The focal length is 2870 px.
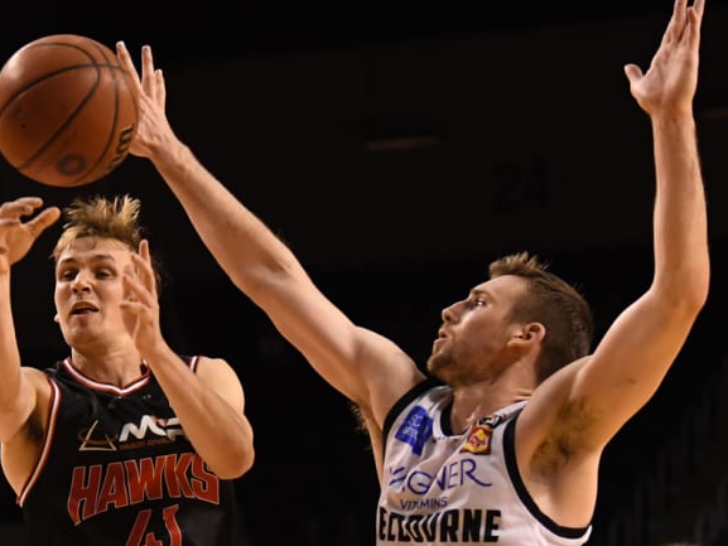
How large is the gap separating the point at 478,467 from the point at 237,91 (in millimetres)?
20807

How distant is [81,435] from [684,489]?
1403 cm

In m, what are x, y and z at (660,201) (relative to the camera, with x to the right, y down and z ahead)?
(0.66, -0.16, 6.44)

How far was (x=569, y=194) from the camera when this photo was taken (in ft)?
83.9

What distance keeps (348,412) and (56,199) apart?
335 cm

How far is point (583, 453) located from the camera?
22.4ft

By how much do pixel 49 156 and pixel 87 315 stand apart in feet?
3.38

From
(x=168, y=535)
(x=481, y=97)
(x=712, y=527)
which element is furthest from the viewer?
(x=481, y=97)

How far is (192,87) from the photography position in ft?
90.6

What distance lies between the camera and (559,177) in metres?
25.6

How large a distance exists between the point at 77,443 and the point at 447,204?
60.1 feet

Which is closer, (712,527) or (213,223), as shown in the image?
(213,223)

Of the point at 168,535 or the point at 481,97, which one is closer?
the point at 168,535

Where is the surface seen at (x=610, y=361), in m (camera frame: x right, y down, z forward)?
(0.57, 0.20, 6.63)

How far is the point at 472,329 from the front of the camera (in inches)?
291

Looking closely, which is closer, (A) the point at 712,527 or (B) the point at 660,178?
(B) the point at 660,178

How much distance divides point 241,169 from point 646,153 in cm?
427

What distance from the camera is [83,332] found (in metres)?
8.38

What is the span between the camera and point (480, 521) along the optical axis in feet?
21.8

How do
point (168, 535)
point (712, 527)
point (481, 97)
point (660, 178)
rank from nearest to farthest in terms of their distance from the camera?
point (660, 178) < point (168, 535) < point (712, 527) < point (481, 97)

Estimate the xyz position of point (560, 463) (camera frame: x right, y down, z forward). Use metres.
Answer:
(0.47, 0.45, 6.83)

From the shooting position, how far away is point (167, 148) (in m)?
7.67

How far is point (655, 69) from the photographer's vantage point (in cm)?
664
